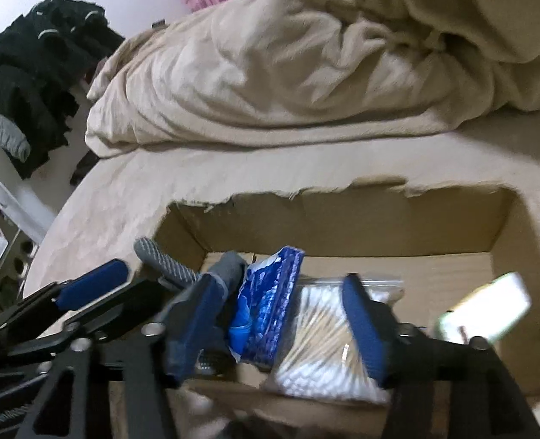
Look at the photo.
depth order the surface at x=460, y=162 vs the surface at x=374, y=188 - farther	the surface at x=460, y=162
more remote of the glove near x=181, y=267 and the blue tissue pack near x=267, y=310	the glove
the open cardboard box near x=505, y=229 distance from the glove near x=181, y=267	229 millimetres
